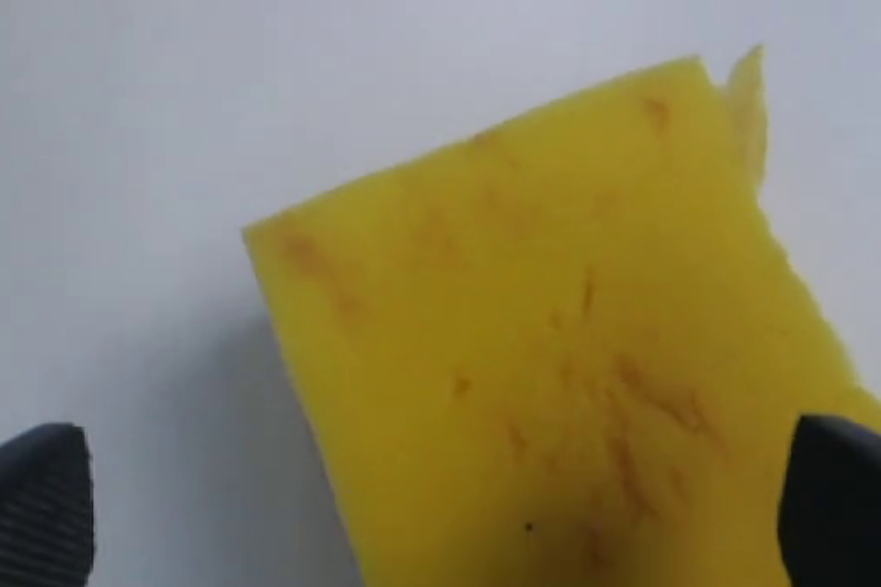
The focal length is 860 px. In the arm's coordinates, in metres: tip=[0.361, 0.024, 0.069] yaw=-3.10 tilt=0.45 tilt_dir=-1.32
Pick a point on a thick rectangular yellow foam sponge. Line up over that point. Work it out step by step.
Thick rectangular yellow foam sponge: pixel (575, 432)
Where the gripper would land: (458, 480)
Gap right in the picture ~ 0.021 m
Gap up in the picture ~ 0.009 m
Picture right, in the arm's axes = (cos(yaw), sin(yaw)) = (cos(-3.10), sin(-3.10)) = (-0.999, -0.042)
Picture up, in the arm's axes = (-sin(yaw), cos(yaw)) = (0.042, -0.999)
Move = gap right * picture right + gap up * picture up = 0.021 * (-0.999, -0.042) + 0.009 * (0.042, -0.999) = (-0.021, -0.010) m
Target = tip + move = (0.361, 0.024) + (-0.021, -0.010) = (0.340, 0.014) m
Distance to move = sqrt((-0.021)**2 + (-0.010)**2) = 0.023 m
Lined up already (within 0.02 m)? 0.023 >= 0.02, so no
